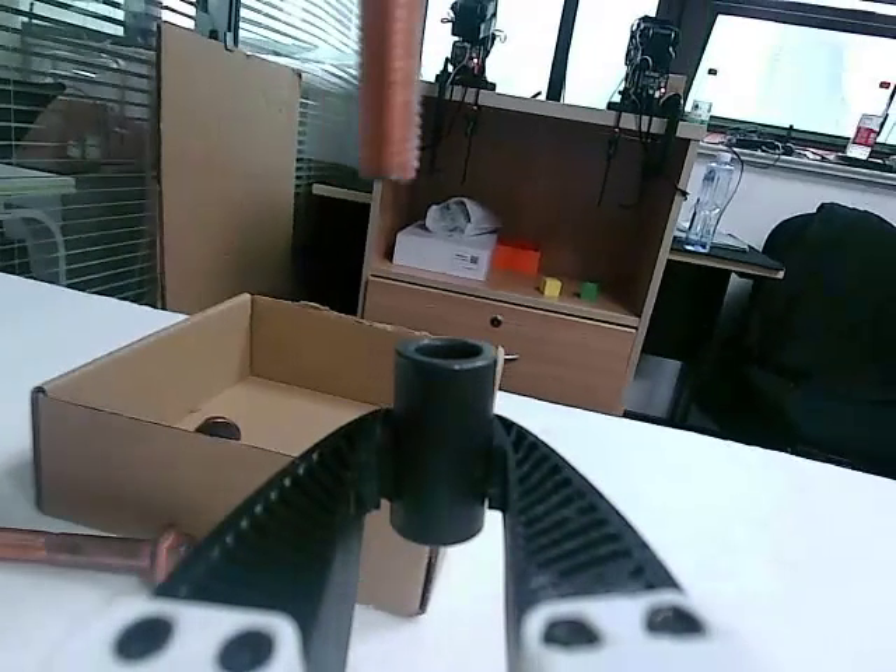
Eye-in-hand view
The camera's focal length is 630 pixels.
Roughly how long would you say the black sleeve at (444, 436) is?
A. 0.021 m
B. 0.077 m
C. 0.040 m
C

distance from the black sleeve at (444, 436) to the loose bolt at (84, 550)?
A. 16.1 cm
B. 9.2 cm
A

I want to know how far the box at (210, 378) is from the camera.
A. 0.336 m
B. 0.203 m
A

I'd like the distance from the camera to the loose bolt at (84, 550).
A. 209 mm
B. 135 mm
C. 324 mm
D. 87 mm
A

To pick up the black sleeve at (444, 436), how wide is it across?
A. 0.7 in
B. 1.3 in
A

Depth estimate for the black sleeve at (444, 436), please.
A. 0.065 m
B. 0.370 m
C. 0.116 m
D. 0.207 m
C

